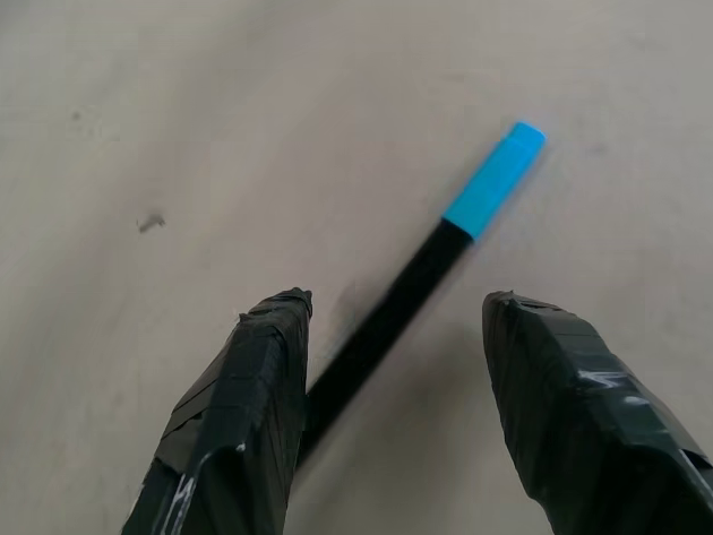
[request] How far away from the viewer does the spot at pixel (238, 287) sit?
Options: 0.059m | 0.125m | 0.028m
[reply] 0.125m
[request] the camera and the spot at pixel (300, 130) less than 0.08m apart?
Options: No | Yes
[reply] No
